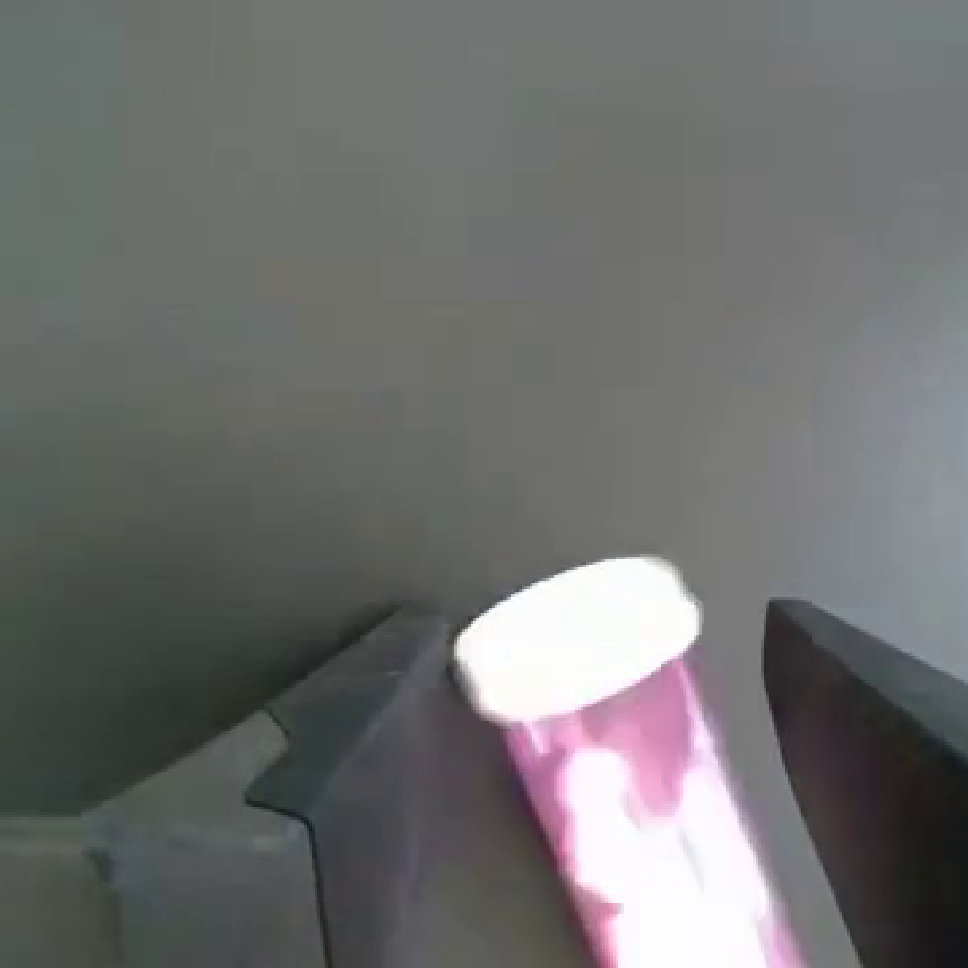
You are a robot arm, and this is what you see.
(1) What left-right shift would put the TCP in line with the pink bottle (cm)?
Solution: left by 0.3
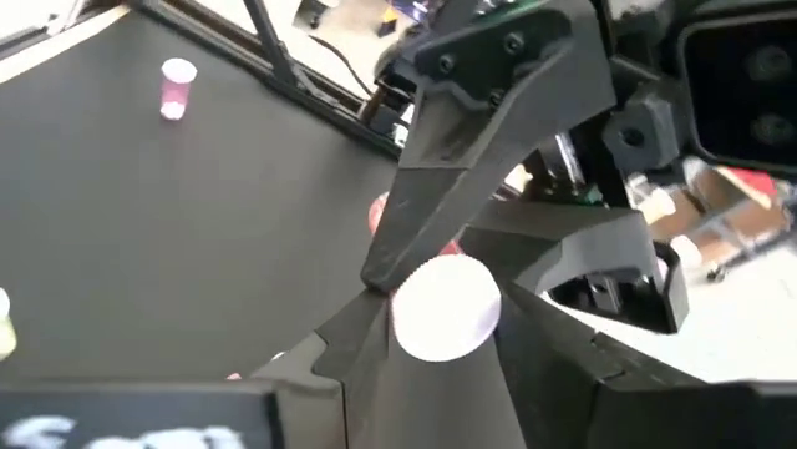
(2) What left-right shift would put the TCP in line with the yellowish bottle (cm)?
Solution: left by 26.4
